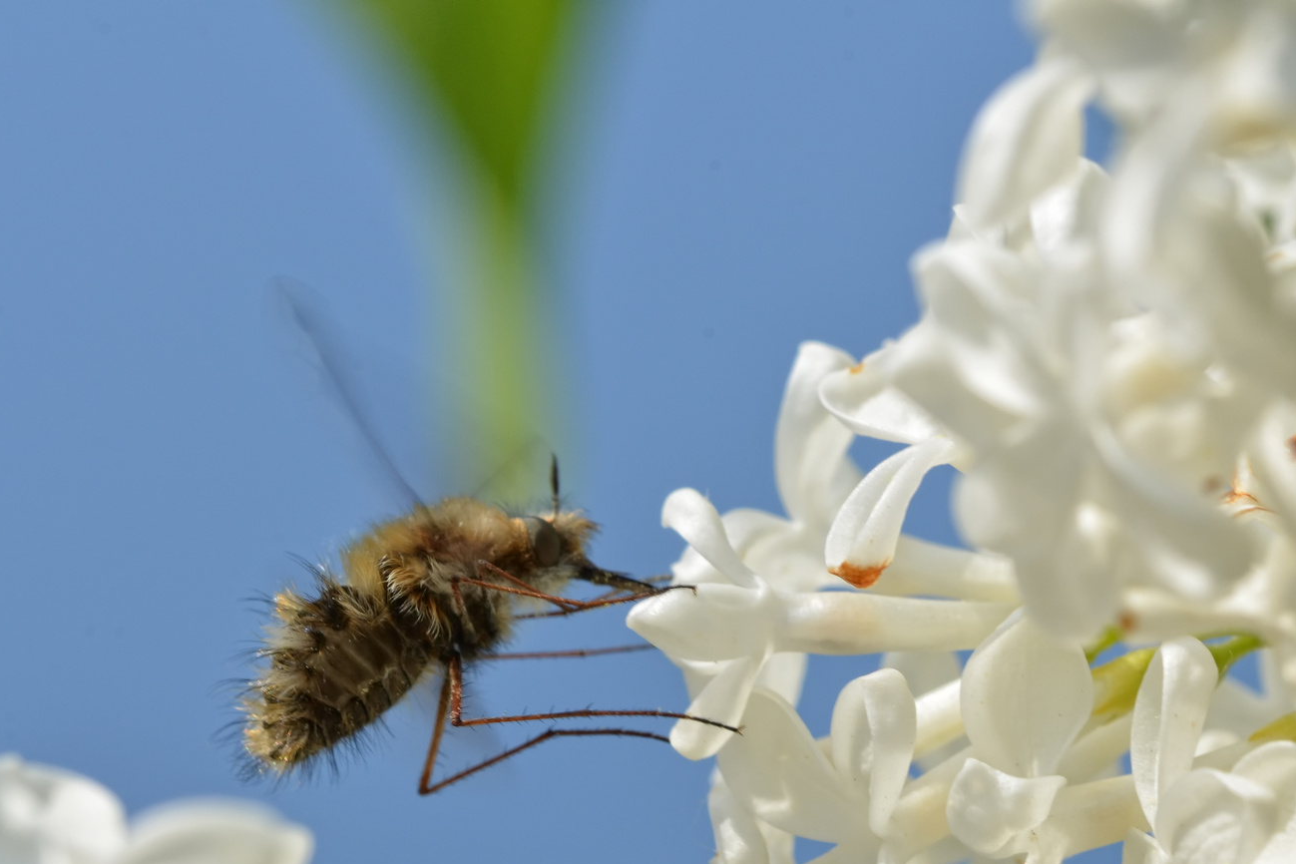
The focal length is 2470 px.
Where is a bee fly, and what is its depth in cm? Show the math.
Location: (423, 619)
Edge pixels: (242, 701), (594, 531)
Span in pixels = sqrt((594 - 242)**2 + (701 - 531)**2) = 391 px
Actual span ~ 1.3 cm
Distance = focal length * actual span / span in pixels = 2470 * 1.3 / 391 = 8.2 cm
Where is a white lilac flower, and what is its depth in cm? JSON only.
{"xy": [859, 835], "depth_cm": 6.7}
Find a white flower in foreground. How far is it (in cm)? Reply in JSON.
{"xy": [1022, 837], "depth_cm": 6.4}
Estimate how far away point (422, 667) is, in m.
0.083
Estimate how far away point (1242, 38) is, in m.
0.050
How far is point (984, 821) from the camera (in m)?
0.063
